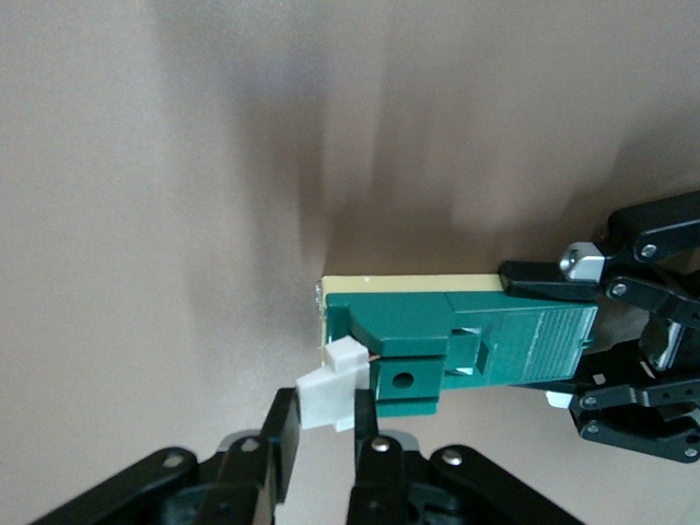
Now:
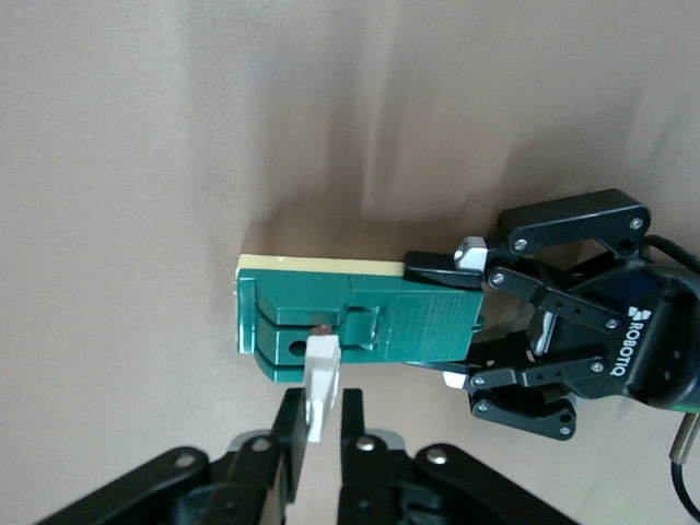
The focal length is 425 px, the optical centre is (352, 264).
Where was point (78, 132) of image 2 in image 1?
[150, 157]
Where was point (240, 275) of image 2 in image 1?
[328, 300]
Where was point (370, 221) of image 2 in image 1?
[463, 232]
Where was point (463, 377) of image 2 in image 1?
[569, 397]
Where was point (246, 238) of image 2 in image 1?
[327, 258]
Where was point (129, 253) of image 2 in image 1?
[205, 282]
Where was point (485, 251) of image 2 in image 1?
[601, 259]
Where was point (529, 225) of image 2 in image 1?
[659, 228]
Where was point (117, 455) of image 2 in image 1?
hidden
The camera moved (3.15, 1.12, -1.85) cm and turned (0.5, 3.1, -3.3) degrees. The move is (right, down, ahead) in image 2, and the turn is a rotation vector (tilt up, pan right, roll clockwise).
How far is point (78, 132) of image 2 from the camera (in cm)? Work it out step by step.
Match in image 1: (150, 157)
Lens distortion: small
Corrected for the turn = (150, 157) rotated by (-0.5, -3.1, 3.3) degrees = (128, 146)
Disparity in x = 128 − 78 = 50 px
Pixels from centre = 128 − 352 = -224 px
Depth = (focal length × move right − pixels from centre × move ahead) / disparity = (425 × 3.15 − (-224) × (-1.85)) / 50 = (1338.75 − 414.4) / 50 = 924.35 / 50 = 18.5 cm
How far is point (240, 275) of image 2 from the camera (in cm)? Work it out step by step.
Match in image 1: (328, 300)
Lens distortion: small
Corrected for the turn = (328, 300) rotated by (-0.5, -3.1, 3.3) degrees = (303, 302)
Disparity in x = 303 − 240 = 63 px
Pixels from centre = 303 − 352 = -49 px
Depth = (focal length × move right − pixels from centre × move ahead) / disparity = (425 × 3.15 − (-49) × (-1.85)) / 63 = (1338.75 − 90.65) / 63 = 1248.1 / 63 = 19.8 cm
